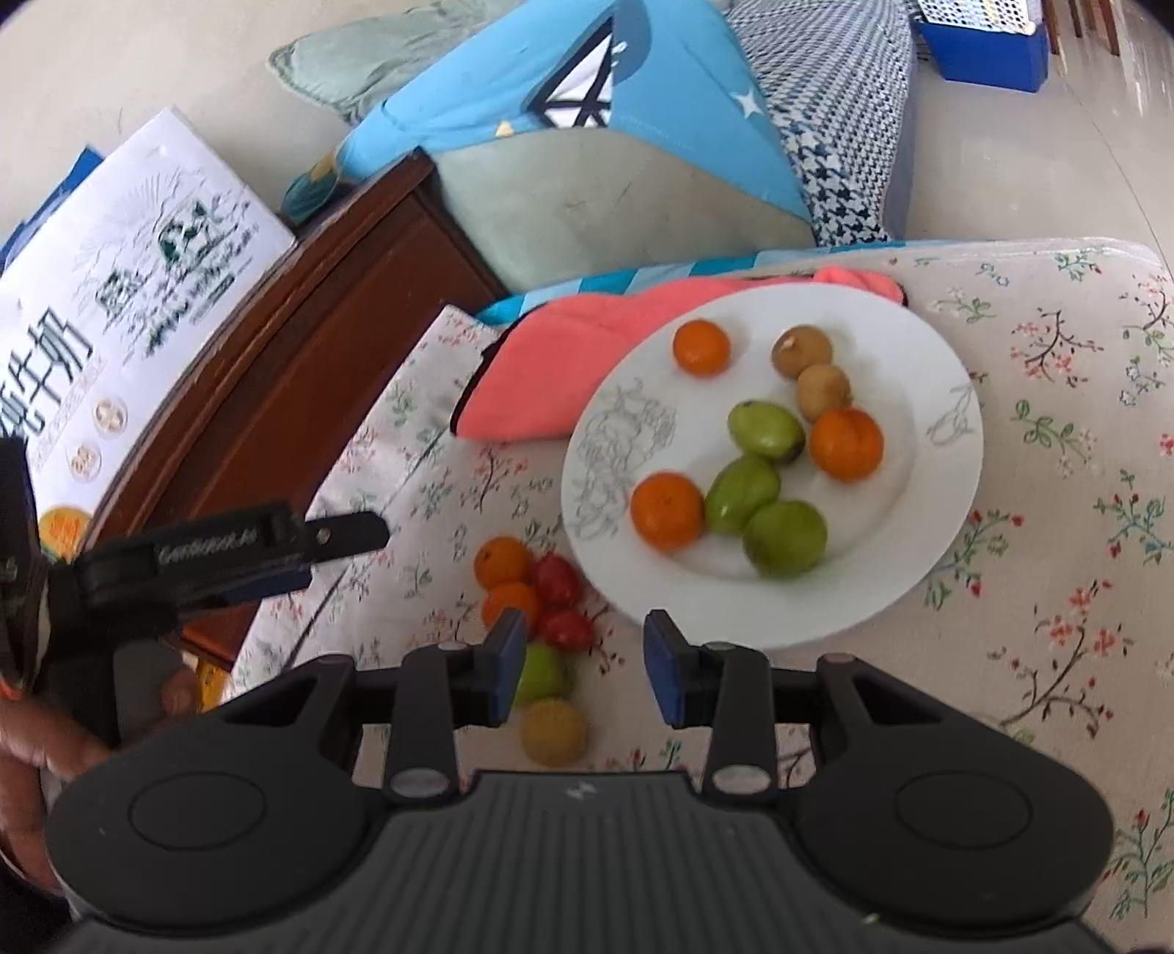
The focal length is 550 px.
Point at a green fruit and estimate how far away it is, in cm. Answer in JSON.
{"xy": [743, 488], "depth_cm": 21.4}
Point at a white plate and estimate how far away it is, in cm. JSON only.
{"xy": [650, 419], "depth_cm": 29.1}
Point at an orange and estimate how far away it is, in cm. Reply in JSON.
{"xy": [845, 442], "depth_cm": 19.8}
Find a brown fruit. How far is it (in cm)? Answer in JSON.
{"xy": [805, 346], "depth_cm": 23.5}
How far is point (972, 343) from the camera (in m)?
0.221
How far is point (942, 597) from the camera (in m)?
0.171
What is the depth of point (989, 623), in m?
0.155
